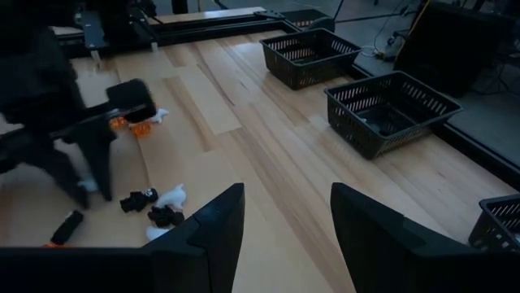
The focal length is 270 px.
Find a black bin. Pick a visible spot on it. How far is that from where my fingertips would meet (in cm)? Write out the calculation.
Where the fingertips would meet: pixel (288, 192), depth ≈ 10.9 cm
Black bin: pixel (385, 108), depth ≈ 42.7 cm
Forward = object depth − fingertip depth = 42.7 − 10.9 = 31.8 cm
Right of the fingertips ≈ 18.8 cm
Down from the fingertips ≈ -8.1 cm
Straight-line distance = √(forward² + right² + down²) = √(31.8² + 18.8² + (-8.1)²) = 37.8 cm
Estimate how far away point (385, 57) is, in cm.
242.2
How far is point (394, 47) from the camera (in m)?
2.590
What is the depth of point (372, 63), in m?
2.323
